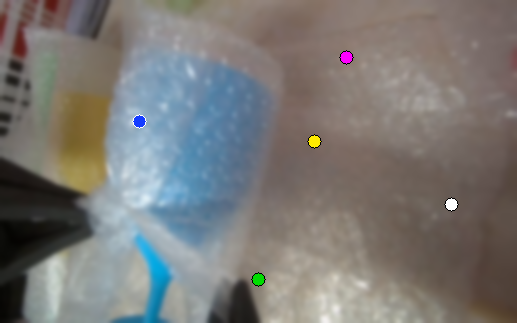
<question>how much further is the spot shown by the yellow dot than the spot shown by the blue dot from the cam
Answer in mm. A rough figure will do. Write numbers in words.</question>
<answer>eighty-two millimetres</answer>
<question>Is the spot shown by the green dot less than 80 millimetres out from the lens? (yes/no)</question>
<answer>no</answer>
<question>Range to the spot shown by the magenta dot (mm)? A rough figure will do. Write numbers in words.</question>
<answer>one hundred eighty-one millimetres</answer>
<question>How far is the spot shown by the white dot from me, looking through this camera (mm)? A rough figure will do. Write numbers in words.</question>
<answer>one hundred forty-one millimetres</answer>
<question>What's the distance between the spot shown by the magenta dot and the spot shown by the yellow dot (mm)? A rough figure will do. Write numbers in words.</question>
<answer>sixty millimetres</answer>
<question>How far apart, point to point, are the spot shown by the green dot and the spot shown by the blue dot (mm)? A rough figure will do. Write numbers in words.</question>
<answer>one hundred forty-six millimetres</answer>
